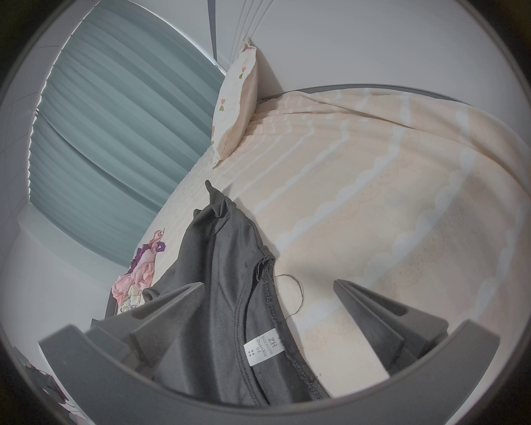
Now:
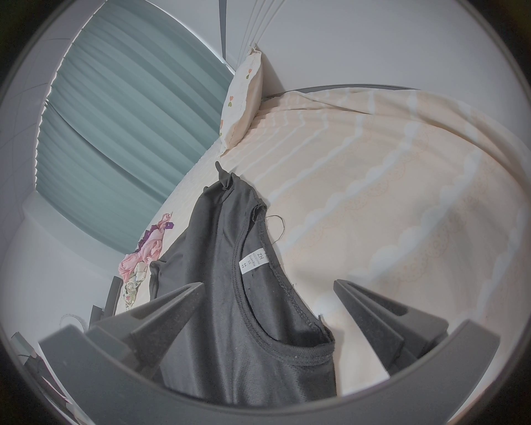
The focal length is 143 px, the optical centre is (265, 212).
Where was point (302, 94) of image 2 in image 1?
[307, 95]
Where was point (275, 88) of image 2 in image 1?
[272, 88]
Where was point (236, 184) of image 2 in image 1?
[231, 215]
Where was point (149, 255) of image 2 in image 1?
[142, 280]
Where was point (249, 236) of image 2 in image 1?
[254, 299]
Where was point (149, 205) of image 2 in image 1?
[143, 215]
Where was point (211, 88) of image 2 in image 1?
[204, 92]
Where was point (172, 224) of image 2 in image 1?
[163, 245]
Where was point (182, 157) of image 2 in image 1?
[176, 165]
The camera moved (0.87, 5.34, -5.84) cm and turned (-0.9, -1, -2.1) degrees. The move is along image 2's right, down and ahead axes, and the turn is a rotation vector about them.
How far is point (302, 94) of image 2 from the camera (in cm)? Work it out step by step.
Same point in image 1: (307, 95)
Lens distortion: too large to triangulate
Depth ≈ 33.5 cm
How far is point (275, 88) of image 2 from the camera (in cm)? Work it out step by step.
Same point in image 1: (272, 88)
Lens distortion: too large to triangulate
Depth ≈ 49.9 cm
